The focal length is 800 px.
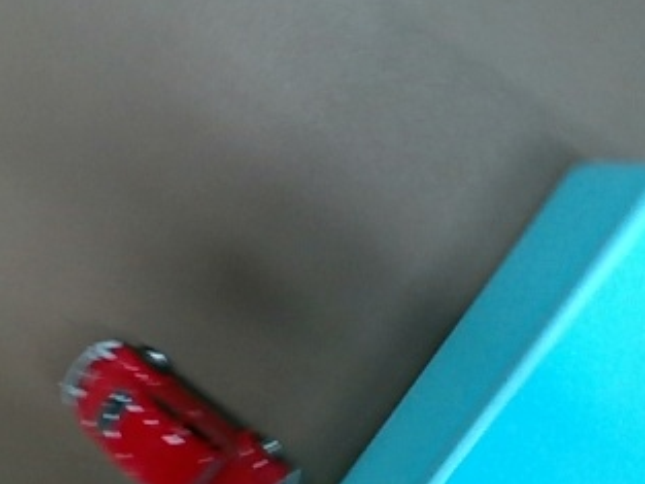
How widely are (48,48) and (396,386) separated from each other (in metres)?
0.230

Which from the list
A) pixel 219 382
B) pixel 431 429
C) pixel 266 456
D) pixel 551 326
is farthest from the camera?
pixel 219 382

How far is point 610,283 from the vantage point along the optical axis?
392 mm

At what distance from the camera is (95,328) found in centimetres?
38.1

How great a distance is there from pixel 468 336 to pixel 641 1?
0.530 ft

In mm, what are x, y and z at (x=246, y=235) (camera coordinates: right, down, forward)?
(-37, -3, 376)

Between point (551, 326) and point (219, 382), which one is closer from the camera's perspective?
point (551, 326)

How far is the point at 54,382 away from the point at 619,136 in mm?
289

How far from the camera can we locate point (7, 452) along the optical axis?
0.392 metres

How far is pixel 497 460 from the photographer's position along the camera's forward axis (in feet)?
1.318

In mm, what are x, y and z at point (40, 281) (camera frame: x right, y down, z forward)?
(-138, 19, 375)

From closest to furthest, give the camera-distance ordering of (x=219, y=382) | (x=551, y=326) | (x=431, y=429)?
(x=551, y=326) → (x=431, y=429) → (x=219, y=382)

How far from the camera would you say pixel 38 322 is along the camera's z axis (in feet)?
1.243

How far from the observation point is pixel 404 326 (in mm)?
390

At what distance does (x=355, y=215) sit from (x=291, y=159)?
0.039 m

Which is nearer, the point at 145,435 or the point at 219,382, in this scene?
the point at 145,435

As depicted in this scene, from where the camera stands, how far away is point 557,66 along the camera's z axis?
36.9cm

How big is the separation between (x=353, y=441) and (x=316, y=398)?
0.097 ft

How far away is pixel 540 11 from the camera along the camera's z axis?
364 millimetres

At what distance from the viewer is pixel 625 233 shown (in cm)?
26.6

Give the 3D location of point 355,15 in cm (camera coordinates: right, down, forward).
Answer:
(1.3, -10.0, 35.9)

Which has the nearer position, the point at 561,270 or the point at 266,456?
the point at 561,270

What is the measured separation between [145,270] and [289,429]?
10.7cm
